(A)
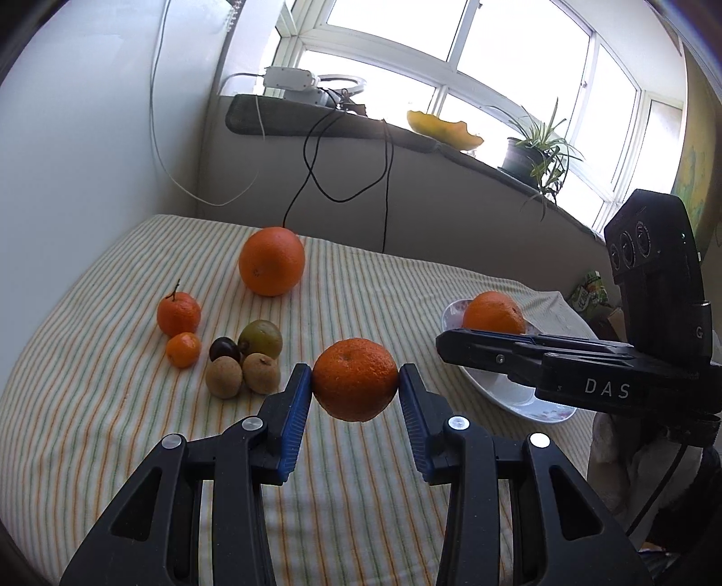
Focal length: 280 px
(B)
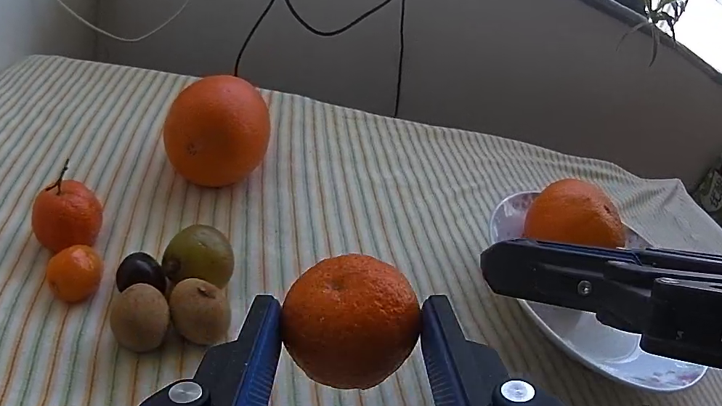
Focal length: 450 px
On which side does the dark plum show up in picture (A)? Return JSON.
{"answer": "left"}
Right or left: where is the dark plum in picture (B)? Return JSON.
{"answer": "left"}
